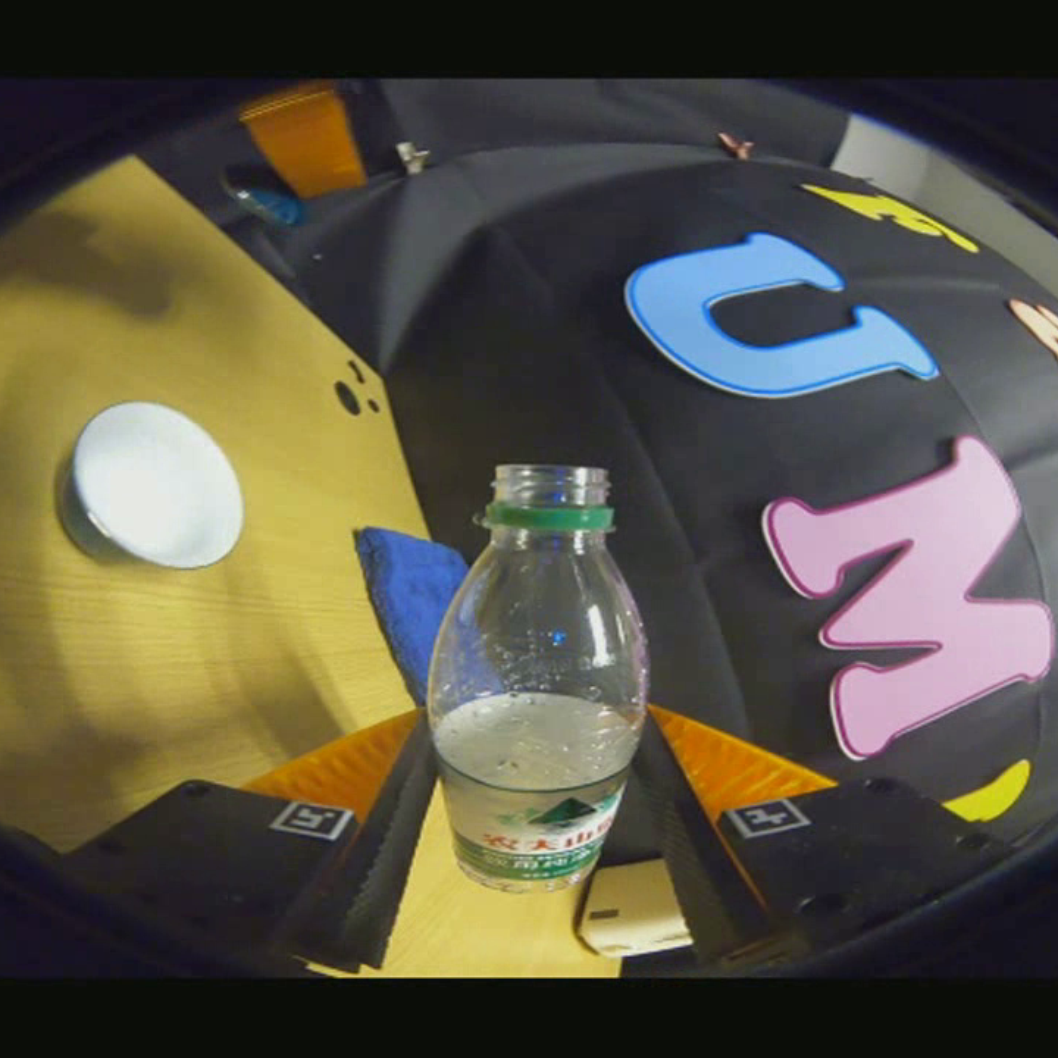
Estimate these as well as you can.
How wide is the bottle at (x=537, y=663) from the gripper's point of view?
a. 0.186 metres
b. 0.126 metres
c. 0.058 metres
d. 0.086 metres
c. 0.058 metres
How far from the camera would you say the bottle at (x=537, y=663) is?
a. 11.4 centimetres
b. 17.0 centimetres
a. 11.4 centimetres
